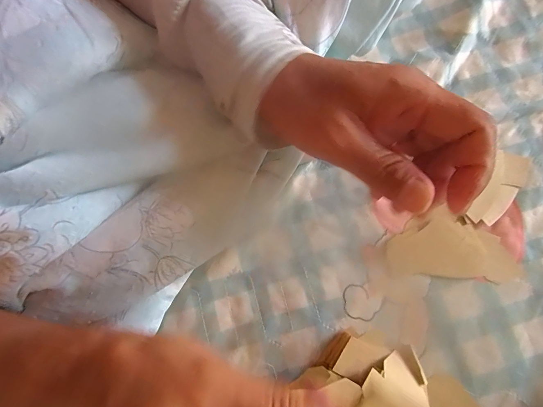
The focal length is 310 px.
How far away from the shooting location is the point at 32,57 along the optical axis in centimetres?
18.7

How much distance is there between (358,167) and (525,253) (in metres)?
0.170

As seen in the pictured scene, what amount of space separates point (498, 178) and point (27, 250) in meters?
0.325

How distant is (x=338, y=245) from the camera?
0.771ft

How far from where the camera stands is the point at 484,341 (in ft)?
0.708

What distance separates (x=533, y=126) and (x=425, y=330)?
0.610 feet

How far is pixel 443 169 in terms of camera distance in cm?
16.1

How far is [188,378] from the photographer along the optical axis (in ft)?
0.401

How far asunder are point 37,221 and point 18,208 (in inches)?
0.46

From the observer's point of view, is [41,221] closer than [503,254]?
Yes

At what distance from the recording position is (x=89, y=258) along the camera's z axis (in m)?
0.193

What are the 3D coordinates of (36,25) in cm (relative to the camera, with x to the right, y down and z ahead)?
(-15.0, -11.4, 19.6)

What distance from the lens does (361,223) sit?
0.782ft

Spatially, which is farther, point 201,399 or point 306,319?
point 306,319

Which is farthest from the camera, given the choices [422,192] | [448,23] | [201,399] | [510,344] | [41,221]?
[448,23]

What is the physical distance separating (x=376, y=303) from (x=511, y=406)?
0.357ft

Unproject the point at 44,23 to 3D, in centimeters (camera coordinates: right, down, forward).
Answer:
(-14.6, -11.5, 19.7)

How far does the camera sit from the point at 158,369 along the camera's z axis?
0.129m

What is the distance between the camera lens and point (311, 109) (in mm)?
154

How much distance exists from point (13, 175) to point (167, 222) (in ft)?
0.296

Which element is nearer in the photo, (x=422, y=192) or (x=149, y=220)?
(x=422, y=192)

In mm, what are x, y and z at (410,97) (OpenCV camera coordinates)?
(65, -50, 144)

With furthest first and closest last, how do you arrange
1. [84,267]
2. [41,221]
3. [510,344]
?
1. [510,344]
2. [84,267]
3. [41,221]
